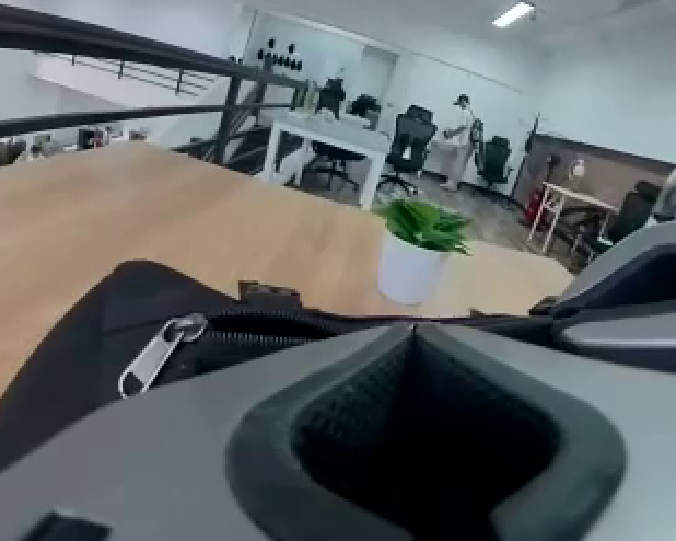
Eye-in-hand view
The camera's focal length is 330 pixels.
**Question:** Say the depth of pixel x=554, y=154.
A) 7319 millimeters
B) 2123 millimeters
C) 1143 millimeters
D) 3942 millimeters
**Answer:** D

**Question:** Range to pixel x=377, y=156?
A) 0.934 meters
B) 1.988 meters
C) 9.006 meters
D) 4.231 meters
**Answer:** B

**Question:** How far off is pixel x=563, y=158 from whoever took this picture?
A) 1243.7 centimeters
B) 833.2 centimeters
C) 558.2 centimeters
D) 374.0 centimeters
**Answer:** D

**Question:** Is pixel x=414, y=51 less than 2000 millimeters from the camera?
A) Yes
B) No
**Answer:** B

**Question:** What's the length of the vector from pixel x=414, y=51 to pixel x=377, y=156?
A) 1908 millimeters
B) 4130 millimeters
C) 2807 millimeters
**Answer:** B

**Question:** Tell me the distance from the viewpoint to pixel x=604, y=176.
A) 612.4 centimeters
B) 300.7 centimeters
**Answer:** B

